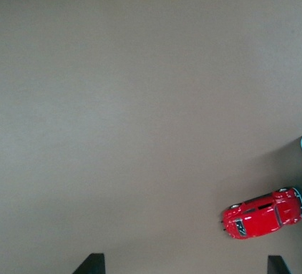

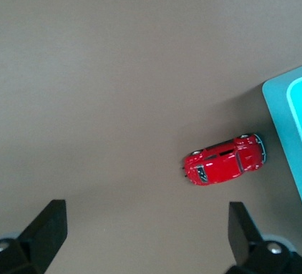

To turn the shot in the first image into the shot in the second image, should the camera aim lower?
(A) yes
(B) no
A
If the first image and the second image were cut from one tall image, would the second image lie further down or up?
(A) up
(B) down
B
